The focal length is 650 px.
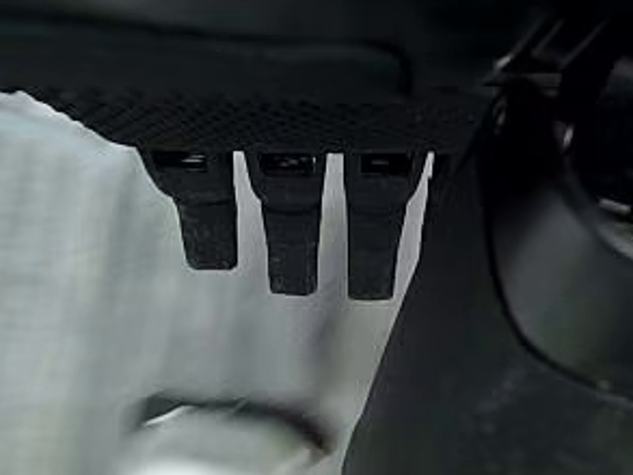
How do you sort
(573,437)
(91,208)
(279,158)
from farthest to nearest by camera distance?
(91,208) > (279,158) > (573,437)

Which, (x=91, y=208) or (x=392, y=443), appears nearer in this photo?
(x=392, y=443)

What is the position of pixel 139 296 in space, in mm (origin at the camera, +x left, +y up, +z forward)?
(166, -56, 622)

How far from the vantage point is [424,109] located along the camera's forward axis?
7.5 cm

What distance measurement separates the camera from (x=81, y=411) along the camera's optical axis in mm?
594

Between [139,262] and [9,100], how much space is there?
0.599ft

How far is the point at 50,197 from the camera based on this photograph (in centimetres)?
61.3

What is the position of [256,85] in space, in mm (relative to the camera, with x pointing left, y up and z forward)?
(6, 16, 70)

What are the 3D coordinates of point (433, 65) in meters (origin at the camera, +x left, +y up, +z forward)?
(-0.011, 0.016, 0.063)

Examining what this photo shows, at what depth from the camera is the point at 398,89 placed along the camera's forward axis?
2.65 inches

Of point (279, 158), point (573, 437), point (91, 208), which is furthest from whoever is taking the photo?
point (91, 208)

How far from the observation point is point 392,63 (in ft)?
0.203

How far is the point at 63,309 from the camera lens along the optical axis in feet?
1.980

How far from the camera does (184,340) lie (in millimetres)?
629

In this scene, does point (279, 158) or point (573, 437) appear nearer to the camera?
point (573, 437)

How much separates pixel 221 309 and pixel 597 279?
0.594m

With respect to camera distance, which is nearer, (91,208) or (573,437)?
(573,437)

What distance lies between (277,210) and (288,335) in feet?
1.697

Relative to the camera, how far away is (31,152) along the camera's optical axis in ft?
2.012

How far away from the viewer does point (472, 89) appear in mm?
70

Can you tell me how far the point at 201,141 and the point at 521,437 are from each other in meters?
0.056
